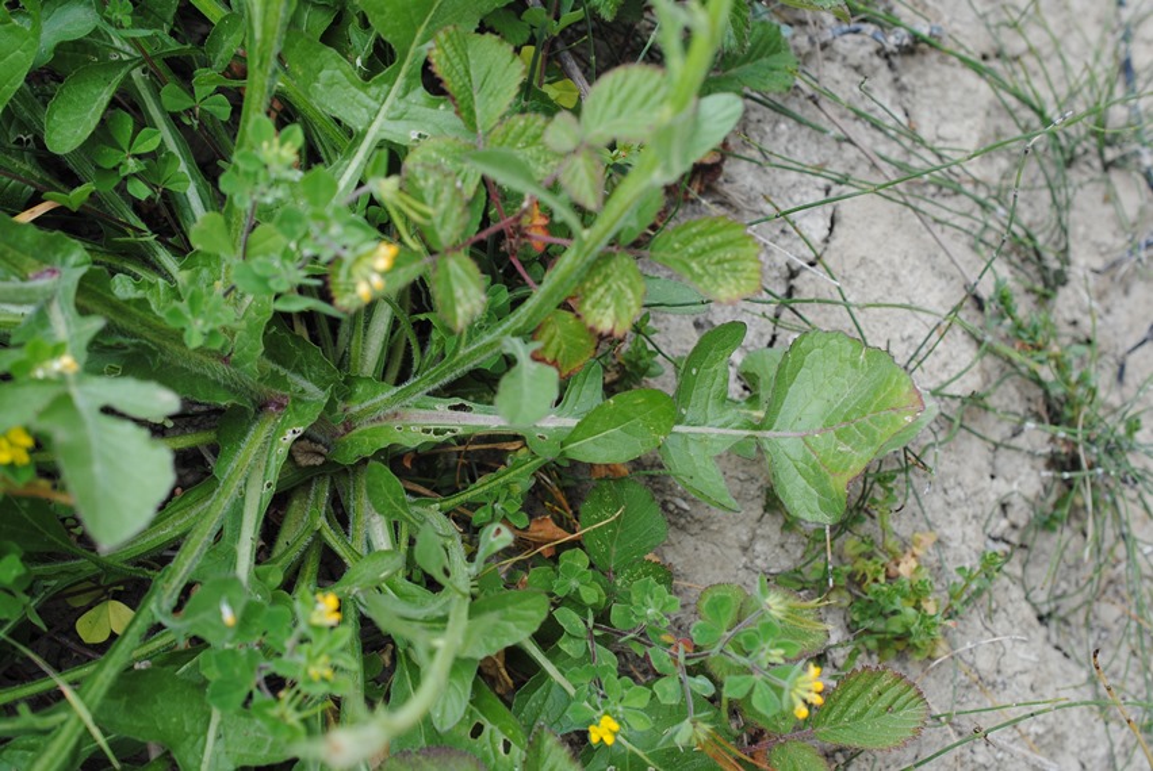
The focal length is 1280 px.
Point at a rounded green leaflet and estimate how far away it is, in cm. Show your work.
Position in the image: (832, 419)
Endpoints: (792, 513), (864, 344)
Size in pixels = √((864 − 792)² + (513 − 344)²) = 184 px
Physical size ≈ 5.0 cm
Distance = focal length × physical size / size in pixels = 1280 × 5.0 / 184 = 34.8 cm
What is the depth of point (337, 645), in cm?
27.6
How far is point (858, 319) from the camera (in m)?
0.448
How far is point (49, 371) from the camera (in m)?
0.262
